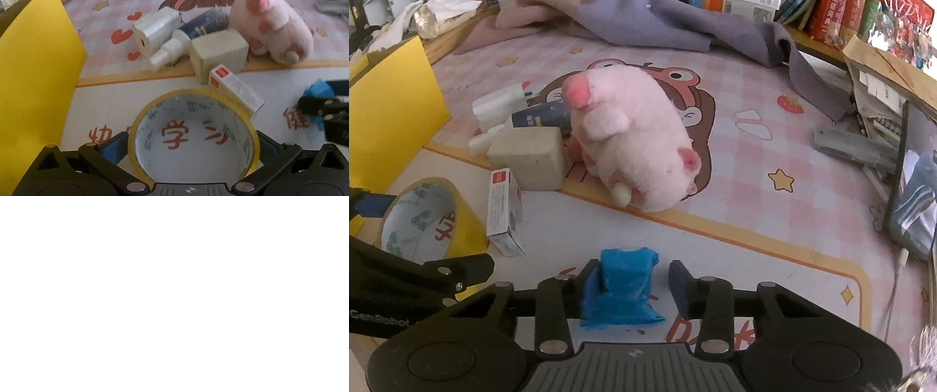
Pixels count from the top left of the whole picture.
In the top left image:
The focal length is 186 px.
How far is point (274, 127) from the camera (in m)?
0.163
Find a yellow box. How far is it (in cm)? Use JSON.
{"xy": [34, 70], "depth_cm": 12.4}
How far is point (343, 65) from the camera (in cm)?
20.6
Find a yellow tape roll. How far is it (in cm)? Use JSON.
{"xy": [193, 132], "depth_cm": 16.4}
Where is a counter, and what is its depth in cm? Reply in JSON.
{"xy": [111, 90], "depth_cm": 19.2}
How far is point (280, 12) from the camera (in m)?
0.161
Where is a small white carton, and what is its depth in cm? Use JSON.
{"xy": [234, 88], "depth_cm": 15.4}
